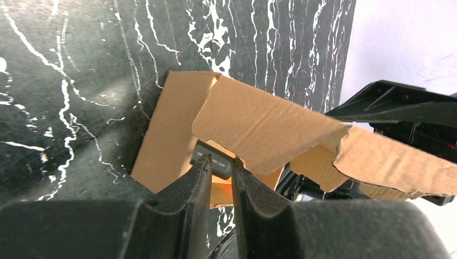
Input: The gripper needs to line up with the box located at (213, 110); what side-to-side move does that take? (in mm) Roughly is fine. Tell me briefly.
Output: About 5 mm left.
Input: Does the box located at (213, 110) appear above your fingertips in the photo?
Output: Yes.
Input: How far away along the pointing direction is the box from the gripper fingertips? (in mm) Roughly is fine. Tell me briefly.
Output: 27 mm from the fingertips.
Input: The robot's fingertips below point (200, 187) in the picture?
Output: No.
